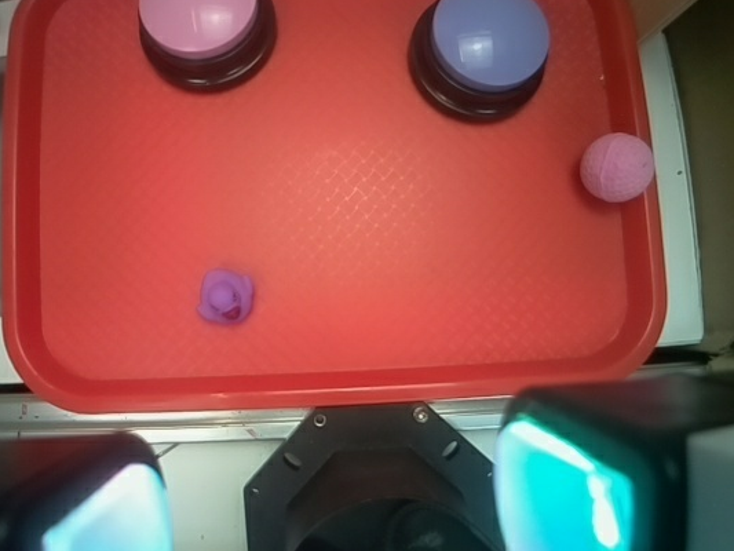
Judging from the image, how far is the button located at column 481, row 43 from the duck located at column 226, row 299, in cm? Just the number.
21.0
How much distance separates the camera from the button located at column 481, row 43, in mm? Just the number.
270
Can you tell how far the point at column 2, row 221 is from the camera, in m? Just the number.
0.253
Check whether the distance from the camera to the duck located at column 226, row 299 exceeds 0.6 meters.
No.
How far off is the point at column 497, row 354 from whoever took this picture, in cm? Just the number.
28.7
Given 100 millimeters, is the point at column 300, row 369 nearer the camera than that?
No.
